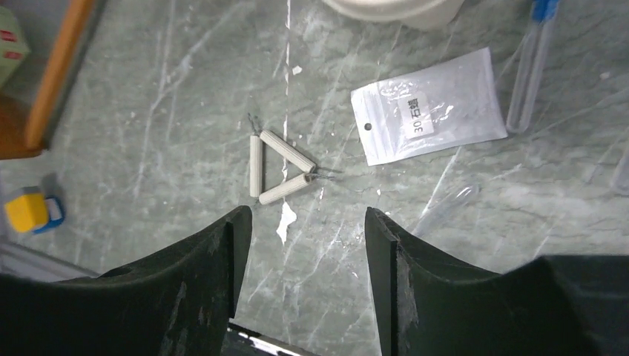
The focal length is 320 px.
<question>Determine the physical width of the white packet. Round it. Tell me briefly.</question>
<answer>The breadth of the white packet is about 6 cm.</answer>
